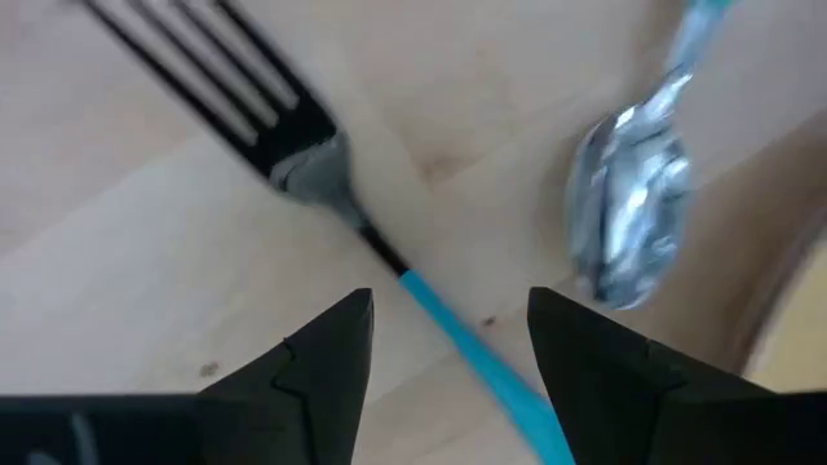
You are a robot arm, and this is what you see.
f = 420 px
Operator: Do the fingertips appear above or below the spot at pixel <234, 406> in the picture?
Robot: above
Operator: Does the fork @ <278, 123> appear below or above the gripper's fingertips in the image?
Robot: above
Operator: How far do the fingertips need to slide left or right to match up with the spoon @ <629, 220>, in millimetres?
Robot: right by 48
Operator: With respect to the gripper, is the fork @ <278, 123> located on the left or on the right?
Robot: left
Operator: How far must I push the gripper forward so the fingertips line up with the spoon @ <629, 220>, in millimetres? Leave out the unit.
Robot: 12
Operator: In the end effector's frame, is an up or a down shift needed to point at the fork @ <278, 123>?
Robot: up
